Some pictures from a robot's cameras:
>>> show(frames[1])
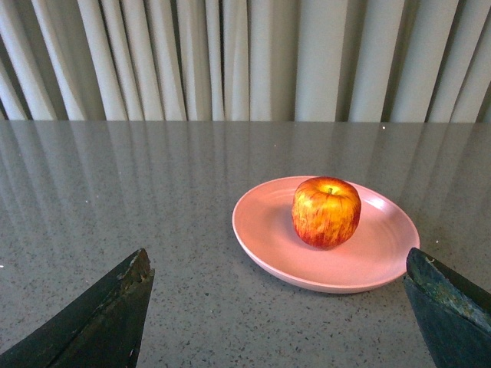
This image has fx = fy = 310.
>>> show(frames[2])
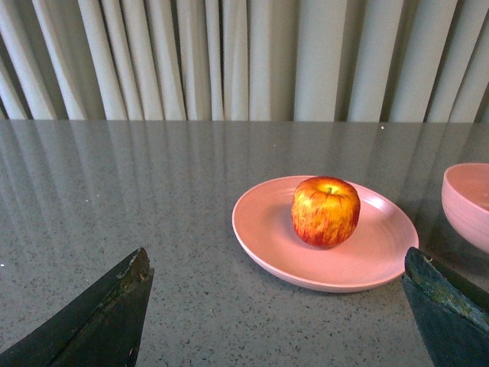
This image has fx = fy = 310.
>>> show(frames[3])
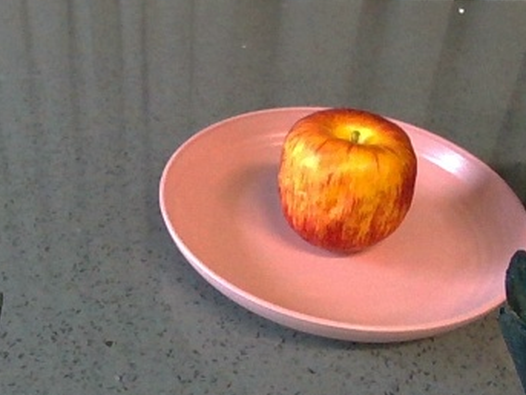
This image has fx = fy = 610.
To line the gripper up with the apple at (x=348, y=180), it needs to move 0.069 meters to the right.
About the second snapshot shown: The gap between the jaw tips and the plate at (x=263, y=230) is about 0.248 meters.
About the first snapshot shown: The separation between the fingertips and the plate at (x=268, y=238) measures 0.241 meters.
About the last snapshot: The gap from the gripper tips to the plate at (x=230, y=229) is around 0.240 meters.
